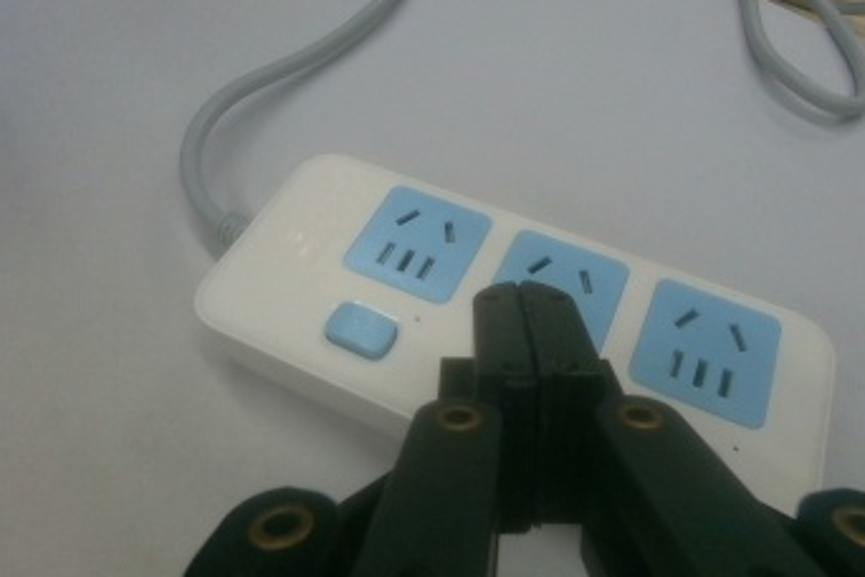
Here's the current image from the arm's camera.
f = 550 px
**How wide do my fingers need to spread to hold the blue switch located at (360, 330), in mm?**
12 millimeters

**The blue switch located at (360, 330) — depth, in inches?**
5.7 inches

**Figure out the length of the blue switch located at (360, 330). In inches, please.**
0.8 inches

